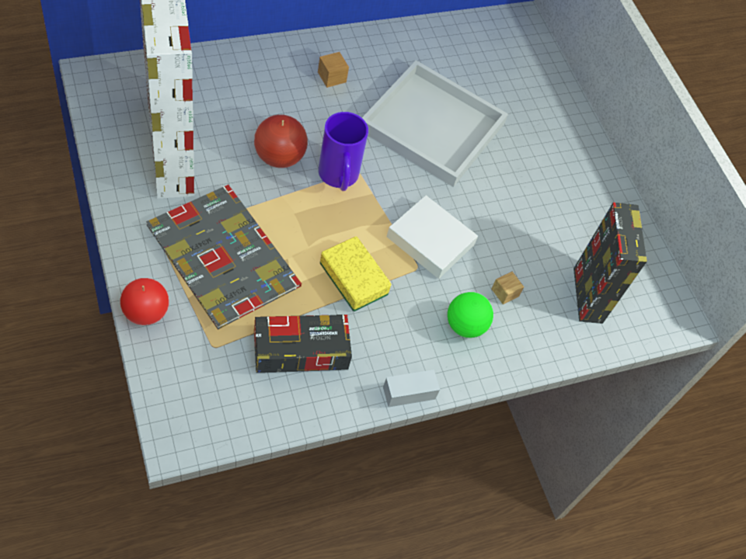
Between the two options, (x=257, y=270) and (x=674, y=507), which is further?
(x=674, y=507)

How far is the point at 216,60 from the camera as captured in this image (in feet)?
5.36

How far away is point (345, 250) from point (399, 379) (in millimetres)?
218

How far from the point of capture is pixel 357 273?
1413 mm

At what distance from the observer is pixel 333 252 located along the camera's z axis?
4.680 ft

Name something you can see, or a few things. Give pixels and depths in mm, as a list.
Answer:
- box (301, 343): 1327 mm

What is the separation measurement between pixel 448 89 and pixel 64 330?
1.13 meters

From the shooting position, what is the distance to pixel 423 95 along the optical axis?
65.20 inches

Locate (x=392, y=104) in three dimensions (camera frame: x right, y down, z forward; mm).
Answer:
(33, -295, 1636)

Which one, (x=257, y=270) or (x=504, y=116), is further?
(x=504, y=116)

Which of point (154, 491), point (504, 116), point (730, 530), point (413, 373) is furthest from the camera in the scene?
point (730, 530)

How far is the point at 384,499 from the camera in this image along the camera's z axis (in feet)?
7.08

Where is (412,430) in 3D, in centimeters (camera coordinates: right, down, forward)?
(9.1, 35.0, 225.4)

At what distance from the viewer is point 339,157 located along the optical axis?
1.47 meters

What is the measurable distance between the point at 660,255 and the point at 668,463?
92.0 cm

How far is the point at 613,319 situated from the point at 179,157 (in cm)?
69.0

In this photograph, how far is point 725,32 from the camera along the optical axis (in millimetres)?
3139

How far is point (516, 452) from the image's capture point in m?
2.26
